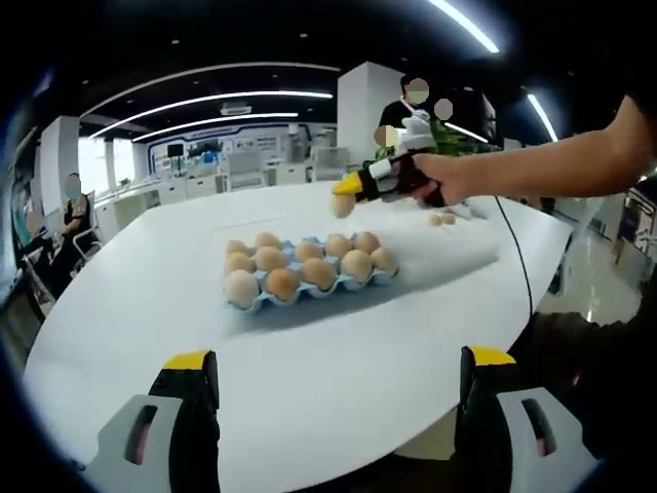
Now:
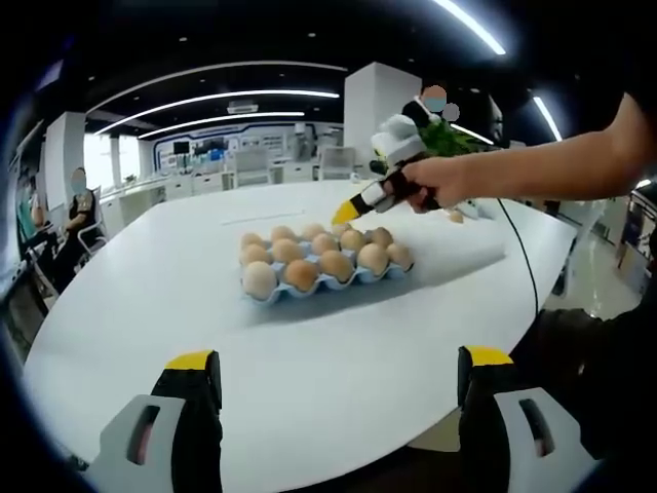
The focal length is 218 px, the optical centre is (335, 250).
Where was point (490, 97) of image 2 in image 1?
[483, 95]
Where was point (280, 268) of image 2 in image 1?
[262, 276]
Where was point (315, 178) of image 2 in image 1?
[308, 179]
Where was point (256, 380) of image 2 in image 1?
[237, 389]
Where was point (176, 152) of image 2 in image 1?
[170, 155]
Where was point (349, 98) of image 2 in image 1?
[342, 98]
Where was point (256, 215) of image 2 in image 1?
[245, 219]
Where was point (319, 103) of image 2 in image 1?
[313, 103]
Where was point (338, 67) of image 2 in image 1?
[331, 67]
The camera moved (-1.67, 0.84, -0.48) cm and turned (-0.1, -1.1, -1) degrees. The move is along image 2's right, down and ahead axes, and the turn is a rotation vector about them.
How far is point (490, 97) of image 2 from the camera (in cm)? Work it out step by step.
Same point in image 1: (483, 95)
Lens distortion: too large to triangulate
Estimated depth ≈ 126.0 cm
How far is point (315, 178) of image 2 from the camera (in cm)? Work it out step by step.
Same point in image 1: (308, 179)
Lens distortion: small
Without the rotation = (308, 179) rotated by (0.1, 1.1, 1) degrees = (313, 178)
Disparity in x = 313 − 315 = -2 px, too small to triangulate
Estimated depth ≈ 284.6 cm
